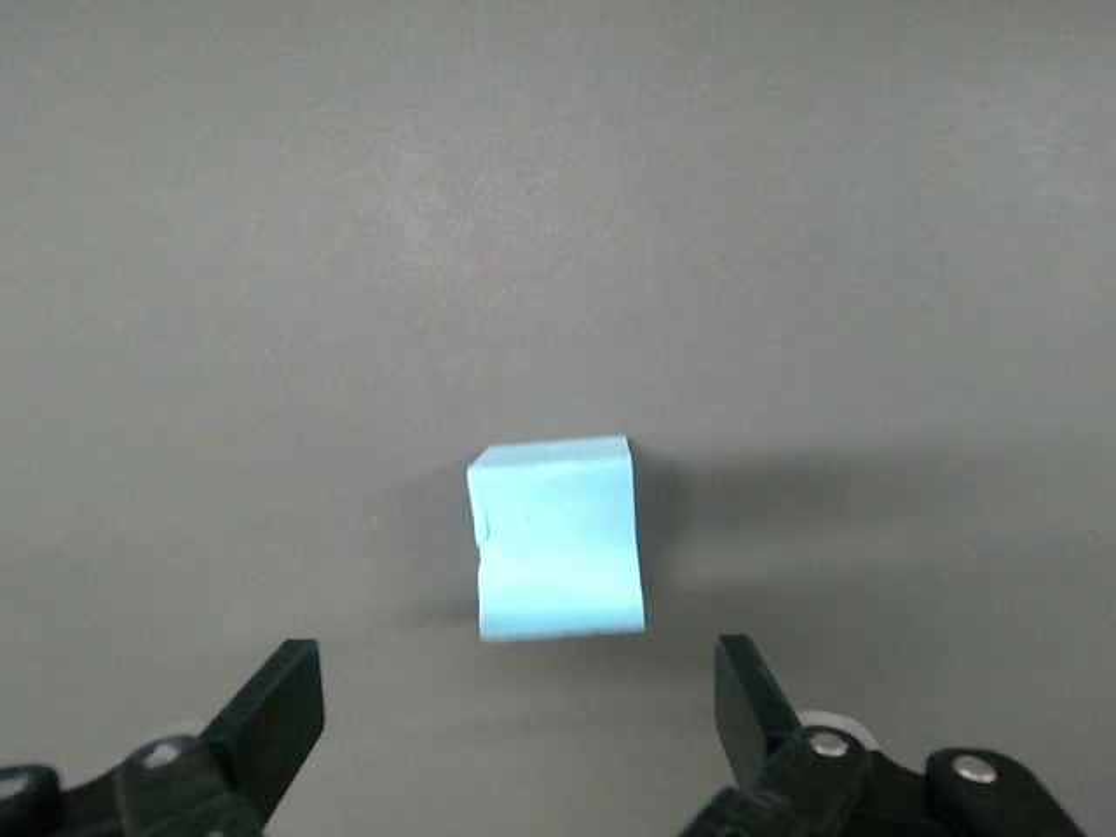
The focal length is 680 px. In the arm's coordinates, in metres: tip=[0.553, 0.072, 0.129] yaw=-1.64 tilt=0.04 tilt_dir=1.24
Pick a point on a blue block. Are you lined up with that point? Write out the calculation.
Blue block: pixel (555, 560)
Spot straight below the gripper: (540, 598)
Error right in the picture ≈ 0.005 m
Error up in the picture ≈ 0.012 m
Picture right, in the arm's axes = (cos(yaw), sin(yaw)) = (cos(-1.64), sin(-1.64)) = (-0.069, -0.998)
Picture up, in the arm's axes = (-sin(yaw), cos(yaw)) = (0.998, -0.069)
Move = error right × picture right + error up × picture up = 0.005 × (-0.069, -0.998) + 0.012 × (0.998, -0.069) = (0.012, -0.006) m
Target = tip + move = (0.553, 0.072) + (0.012, -0.006) = (0.565, 0.066) m
Distance to move = √(0.012² + (-0.006)²) = 0.013 m
Lined up (within 0.02 m)? 0.013 < 0.02, so yes
